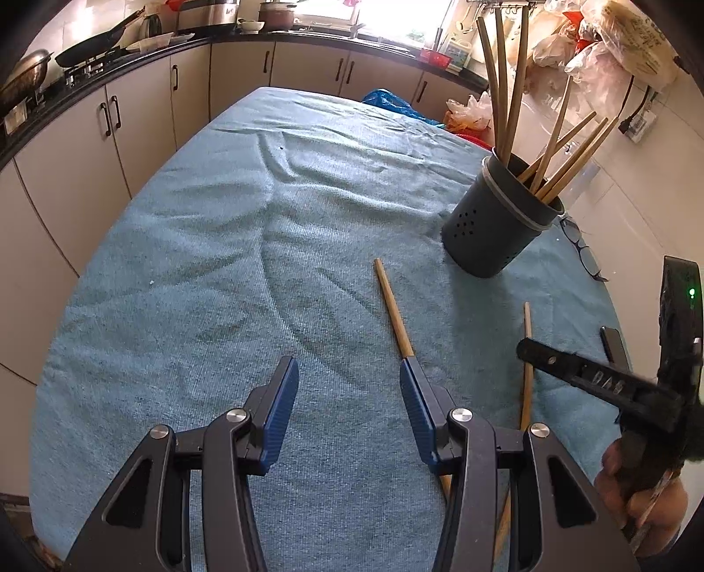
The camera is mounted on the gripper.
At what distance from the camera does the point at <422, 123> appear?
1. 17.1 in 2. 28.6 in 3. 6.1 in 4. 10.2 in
1.
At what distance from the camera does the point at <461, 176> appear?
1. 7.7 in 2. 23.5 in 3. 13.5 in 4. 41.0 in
3.
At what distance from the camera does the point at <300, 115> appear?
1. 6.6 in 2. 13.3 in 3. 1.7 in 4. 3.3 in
2.
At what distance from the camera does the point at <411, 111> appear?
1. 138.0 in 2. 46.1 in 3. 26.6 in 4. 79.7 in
3.
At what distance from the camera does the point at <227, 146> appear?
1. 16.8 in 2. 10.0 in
2.
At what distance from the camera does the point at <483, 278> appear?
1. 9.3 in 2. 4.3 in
1.
